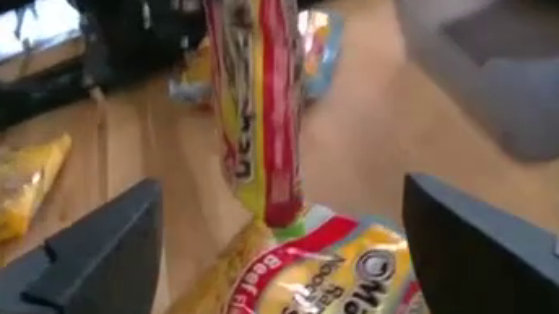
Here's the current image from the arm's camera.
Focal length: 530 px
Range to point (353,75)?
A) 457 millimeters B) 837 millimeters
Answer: A
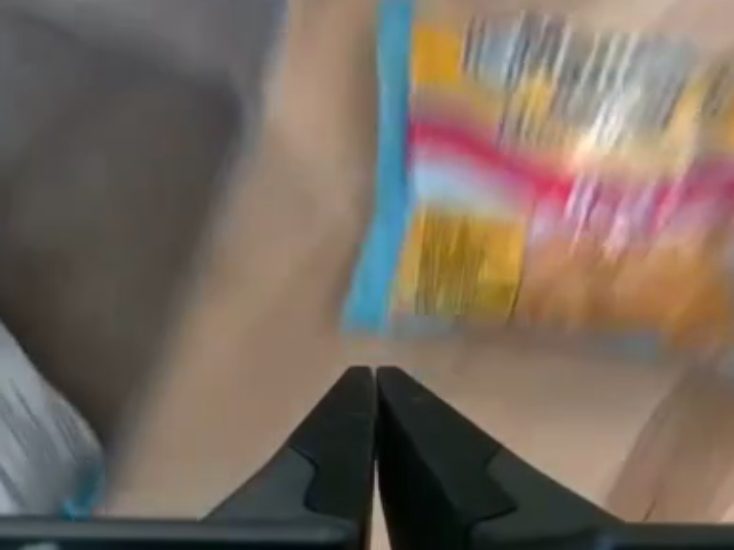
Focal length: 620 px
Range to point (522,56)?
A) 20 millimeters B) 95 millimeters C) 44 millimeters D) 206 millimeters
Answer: D
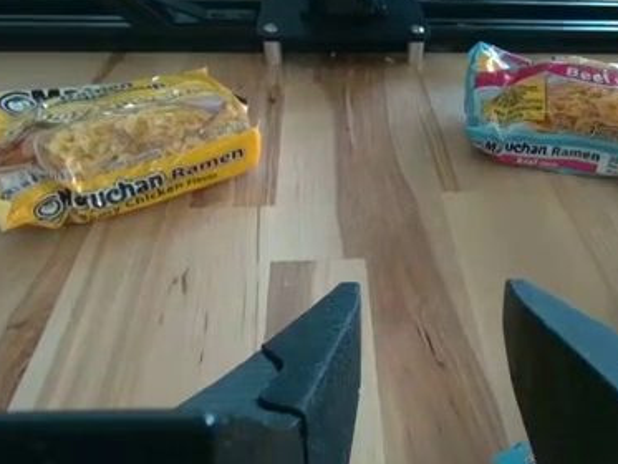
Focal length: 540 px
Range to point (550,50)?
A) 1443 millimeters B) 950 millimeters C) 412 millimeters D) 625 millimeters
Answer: C
